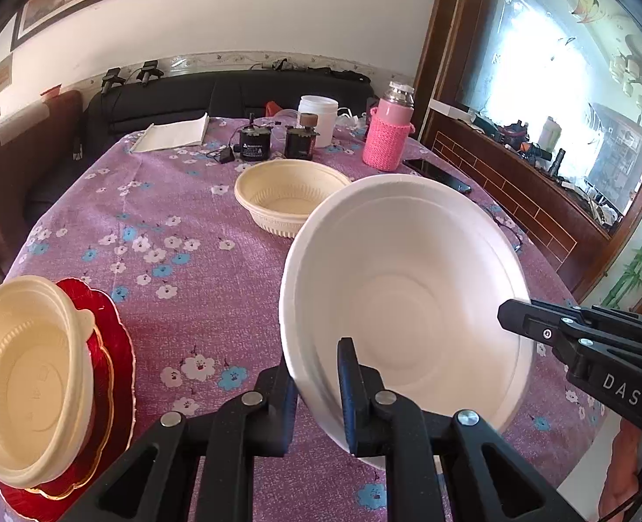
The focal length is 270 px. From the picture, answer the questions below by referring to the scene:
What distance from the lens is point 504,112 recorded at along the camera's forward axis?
3.400ft

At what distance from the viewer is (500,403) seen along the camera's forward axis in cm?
11.2

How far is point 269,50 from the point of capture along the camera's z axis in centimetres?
127.7

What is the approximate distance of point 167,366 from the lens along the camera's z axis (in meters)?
0.175

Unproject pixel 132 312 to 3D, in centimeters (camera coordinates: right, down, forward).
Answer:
(-17.0, 4.4, 19.6)

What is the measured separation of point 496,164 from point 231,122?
1061 mm

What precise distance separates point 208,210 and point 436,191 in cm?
28.2

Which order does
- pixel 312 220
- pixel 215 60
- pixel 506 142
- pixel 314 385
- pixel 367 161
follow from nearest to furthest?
pixel 314 385, pixel 312 220, pixel 367 161, pixel 506 142, pixel 215 60

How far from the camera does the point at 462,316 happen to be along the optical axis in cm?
15.8

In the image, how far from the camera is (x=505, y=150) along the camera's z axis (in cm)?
88.7

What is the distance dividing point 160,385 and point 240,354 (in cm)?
7.2

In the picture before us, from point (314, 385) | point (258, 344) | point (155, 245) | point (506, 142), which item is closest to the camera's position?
point (314, 385)

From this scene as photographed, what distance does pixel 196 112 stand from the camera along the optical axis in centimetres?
120.2

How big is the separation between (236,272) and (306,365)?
18.9 centimetres

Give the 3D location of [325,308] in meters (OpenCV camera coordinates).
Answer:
(0.002, 0.025, 0.139)

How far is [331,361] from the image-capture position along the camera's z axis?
12.8cm

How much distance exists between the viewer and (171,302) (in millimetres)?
221

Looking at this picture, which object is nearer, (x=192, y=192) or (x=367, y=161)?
(x=192, y=192)

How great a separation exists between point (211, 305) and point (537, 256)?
53.5 centimetres

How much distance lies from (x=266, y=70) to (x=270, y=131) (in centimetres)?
125.5

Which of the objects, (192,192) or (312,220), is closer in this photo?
(312,220)

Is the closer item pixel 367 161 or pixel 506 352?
pixel 506 352

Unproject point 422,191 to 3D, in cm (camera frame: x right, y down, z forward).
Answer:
(5.9, -4.1, 14.5)
